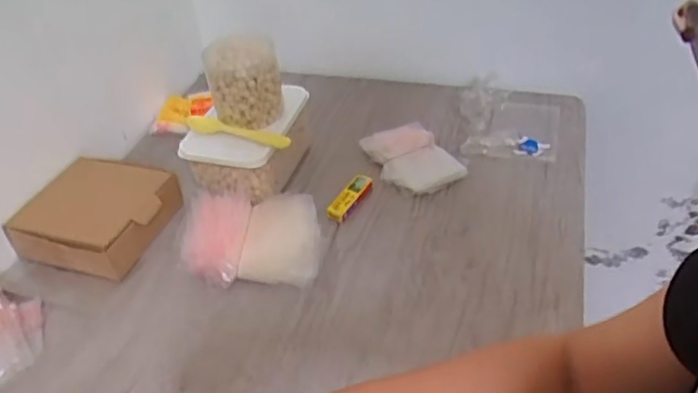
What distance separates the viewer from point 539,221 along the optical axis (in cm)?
83.1

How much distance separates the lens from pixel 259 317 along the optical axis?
70.8 cm

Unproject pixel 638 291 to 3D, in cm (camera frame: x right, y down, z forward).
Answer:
(65.0, 21.2, 134.4)

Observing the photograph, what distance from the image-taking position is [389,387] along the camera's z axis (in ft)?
1.322

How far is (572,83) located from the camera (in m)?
1.084

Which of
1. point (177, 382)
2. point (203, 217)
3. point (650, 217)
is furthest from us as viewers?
point (650, 217)

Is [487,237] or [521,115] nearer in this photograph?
[487,237]

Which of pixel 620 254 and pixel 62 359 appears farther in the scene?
pixel 620 254

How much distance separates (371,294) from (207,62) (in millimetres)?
384

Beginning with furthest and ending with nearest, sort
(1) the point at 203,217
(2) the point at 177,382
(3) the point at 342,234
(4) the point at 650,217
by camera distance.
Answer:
(4) the point at 650,217 → (3) the point at 342,234 → (1) the point at 203,217 → (2) the point at 177,382

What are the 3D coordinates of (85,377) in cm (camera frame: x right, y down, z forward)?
(-29.6, 20.3, 67.3)

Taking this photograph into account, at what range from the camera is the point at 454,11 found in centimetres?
92.9

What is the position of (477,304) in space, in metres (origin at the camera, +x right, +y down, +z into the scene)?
(0.157, 0.132, 0.732)

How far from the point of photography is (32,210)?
760 millimetres

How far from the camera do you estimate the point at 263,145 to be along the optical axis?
2.668 feet

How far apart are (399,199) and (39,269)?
1.621 feet

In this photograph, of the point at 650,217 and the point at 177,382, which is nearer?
the point at 177,382

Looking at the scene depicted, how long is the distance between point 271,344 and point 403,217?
27.4 cm

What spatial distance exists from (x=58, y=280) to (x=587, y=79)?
3.015ft

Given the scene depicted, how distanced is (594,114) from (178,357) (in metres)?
0.870

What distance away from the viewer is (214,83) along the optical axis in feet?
2.674

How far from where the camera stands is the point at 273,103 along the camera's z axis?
85.3cm

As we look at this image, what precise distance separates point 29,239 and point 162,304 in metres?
0.189
